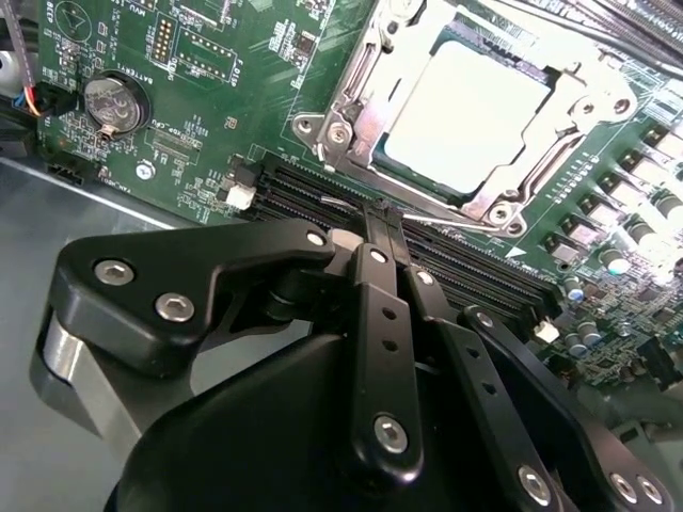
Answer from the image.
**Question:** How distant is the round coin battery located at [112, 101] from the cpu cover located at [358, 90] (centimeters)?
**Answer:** 8.9 centimeters.

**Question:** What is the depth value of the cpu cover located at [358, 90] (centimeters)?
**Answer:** 14.1 centimeters.

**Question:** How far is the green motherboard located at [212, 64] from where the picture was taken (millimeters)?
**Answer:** 146 millimeters.

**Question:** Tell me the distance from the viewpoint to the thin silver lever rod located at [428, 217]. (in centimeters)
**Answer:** 17.4 centimeters.

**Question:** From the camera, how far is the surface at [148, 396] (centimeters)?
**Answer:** 6.8 centimeters.

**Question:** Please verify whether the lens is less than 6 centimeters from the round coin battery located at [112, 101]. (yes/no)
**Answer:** No.

